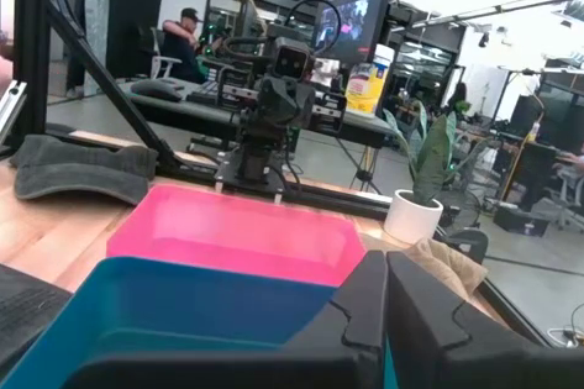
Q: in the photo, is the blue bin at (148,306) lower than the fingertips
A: Yes.
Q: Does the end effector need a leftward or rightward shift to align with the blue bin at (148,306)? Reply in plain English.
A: In the photo, the blue bin at (148,306) is found to the left of the gripper.
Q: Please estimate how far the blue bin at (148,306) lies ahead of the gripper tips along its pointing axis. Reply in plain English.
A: Looking down the gripper's axis, the fingertips are behind the blue bin at (148,306) by 7.5 in.
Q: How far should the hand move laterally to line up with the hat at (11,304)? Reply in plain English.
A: The side offset from the fingertips to the hat at (11,304) works out to 10.2 in left.
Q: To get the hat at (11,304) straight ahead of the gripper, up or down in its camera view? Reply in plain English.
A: To line up on the hat at (11,304), the camera view shows the gripper should go down.
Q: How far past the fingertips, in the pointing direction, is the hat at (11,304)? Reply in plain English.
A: Depth-wise, along the approach, the hat at (11,304) lies in front of the fingers by 5.8 in.
